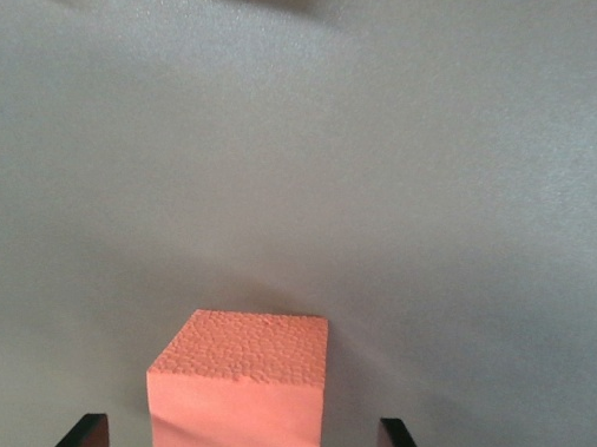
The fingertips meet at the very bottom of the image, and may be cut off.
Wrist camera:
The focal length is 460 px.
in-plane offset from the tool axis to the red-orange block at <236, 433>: left by 0.2 cm, then up by 0.8 cm
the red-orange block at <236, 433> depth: 15.3 cm
